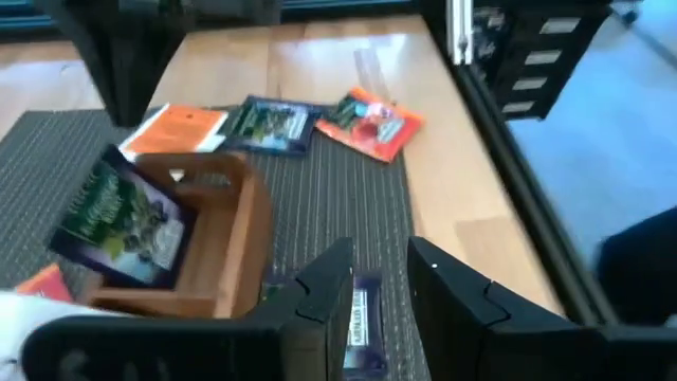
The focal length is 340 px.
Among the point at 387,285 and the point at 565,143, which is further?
the point at 565,143

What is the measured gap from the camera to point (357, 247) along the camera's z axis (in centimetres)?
23.7

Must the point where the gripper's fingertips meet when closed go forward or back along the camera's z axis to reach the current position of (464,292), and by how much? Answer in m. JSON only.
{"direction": "back", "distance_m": 0.040}

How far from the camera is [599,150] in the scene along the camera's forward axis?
1485mm

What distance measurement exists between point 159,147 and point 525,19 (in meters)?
0.466

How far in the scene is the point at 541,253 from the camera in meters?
0.239

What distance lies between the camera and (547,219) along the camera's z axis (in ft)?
0.821

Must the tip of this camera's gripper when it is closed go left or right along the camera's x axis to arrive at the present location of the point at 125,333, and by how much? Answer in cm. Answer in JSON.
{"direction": "left", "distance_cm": 3.2}

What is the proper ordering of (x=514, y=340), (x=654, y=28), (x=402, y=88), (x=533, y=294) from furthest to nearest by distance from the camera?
(x=654, y=28)
(x=402, y=88)
(x=533, y=294)
(x=514, y=340)

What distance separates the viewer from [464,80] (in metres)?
0.347

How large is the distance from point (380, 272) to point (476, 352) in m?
0.164

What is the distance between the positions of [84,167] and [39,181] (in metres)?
0.033

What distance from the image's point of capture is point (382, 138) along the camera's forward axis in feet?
0.970

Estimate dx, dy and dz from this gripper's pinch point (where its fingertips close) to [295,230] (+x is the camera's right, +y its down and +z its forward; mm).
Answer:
(-43, 6, 137)

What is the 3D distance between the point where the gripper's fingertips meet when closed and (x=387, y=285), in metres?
0.118

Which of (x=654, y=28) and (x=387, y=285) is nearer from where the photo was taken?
(x=387, y=285)

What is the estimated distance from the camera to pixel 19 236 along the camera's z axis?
9.56 inches

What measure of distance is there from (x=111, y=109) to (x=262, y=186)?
0.349 ft

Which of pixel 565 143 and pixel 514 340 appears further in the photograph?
pixel 565 143

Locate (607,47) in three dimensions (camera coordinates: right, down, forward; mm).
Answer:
(1569, -870, 1997)

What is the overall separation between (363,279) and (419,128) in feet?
0.516

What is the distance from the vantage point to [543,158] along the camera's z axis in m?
1.456

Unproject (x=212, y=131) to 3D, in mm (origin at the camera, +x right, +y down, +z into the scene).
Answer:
(-114, -55, 300)

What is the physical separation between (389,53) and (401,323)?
296mm

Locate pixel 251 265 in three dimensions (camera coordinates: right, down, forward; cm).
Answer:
(-5.1, 4.0, 19.4)

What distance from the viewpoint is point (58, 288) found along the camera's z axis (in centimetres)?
21.9

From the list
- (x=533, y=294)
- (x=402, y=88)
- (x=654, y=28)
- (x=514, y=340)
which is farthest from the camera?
(x=654, y=28)
